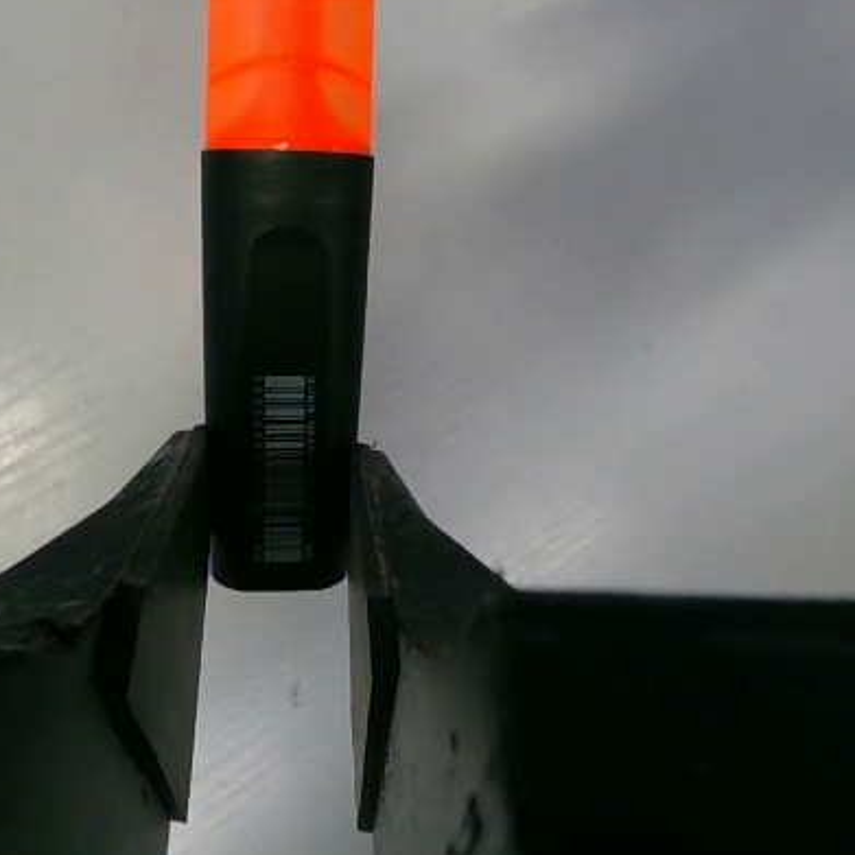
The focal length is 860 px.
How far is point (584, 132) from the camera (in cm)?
26.5
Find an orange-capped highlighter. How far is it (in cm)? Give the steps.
Location: (287, 158)
Edges: (205, 260), (367, 262)
Size in the image = √((367 - 205)² + (262 - 260)²) = 162 px
True size ≈ 2.6 cm
Distance = focal length · true size / size in the image = 860 · 2.6 / 162 = 13.8 cm
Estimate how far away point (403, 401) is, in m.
0.244
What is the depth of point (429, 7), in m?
0.256
